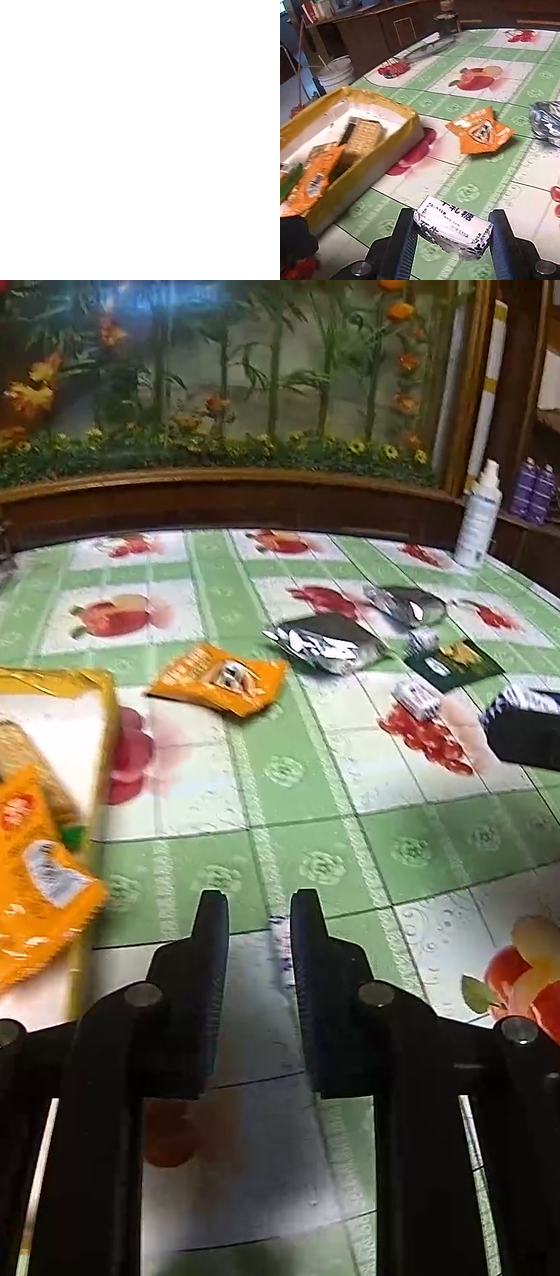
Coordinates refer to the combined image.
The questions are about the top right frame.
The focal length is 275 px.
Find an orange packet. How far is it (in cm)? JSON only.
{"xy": [479, 131], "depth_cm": 31.2}
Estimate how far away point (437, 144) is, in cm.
33.1
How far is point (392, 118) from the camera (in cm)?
37.1
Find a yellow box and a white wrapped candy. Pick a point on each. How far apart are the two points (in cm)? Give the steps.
Yellow box: at (373, 162), depth ≈ 28.4 cm
White wrapped candy: at (454, 231), depth ≈ 10.6 cm
Difference across the image ≈ 8.6 cm
Depth difference = 28.4 - 10.6 = 17.8 cm
Distance = √(difference across the image² + depth difference²) = √(8.6² + 17.8²) = 19.8 cm
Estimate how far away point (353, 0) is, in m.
1.508
